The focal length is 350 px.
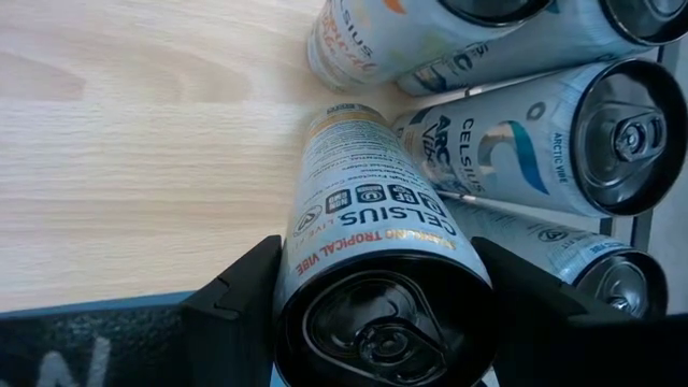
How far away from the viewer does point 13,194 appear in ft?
0.639

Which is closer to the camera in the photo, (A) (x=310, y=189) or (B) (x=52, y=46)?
(A) (x=310, y=189)

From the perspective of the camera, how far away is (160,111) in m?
0.211

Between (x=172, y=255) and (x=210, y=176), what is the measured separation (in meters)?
0.056

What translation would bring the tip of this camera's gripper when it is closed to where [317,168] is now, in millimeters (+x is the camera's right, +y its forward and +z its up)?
(-21, 7, 28)

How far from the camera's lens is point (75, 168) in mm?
202

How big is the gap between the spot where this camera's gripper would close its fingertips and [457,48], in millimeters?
75

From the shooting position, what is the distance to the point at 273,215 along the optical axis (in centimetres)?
23.7

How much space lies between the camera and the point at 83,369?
0.121 feet

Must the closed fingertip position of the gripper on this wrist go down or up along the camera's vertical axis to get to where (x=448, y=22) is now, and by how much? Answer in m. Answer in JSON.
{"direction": "up", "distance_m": 0.070}

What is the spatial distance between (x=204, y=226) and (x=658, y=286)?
0.234 meters

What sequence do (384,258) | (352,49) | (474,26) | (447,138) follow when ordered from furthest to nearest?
1. (447,138)
2. (352,49)
3. (474,26)
4. (384,258)

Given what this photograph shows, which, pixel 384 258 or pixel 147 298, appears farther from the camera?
pixel 147 298

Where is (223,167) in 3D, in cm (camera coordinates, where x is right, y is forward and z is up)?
(-8.1, 22.5, 1.8)

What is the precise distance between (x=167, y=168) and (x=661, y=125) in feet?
0.798

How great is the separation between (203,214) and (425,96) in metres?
0.169

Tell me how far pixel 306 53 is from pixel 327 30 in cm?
6.0

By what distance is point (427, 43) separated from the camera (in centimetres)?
11.8

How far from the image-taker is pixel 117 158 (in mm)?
207

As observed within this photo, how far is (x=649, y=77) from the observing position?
120 mm

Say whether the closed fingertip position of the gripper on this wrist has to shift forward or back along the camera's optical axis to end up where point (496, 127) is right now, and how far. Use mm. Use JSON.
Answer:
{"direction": "forward", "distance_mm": 36}

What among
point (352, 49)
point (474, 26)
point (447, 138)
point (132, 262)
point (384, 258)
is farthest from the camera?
point (132, 262)

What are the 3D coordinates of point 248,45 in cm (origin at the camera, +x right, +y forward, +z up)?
(-6.4, 22.2, 9.6)

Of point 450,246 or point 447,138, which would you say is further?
point 447,138

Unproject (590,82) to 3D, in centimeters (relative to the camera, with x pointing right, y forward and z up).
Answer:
(8.0, 11.3, 3.7)

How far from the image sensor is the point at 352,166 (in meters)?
0.106

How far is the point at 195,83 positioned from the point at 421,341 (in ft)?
0.680
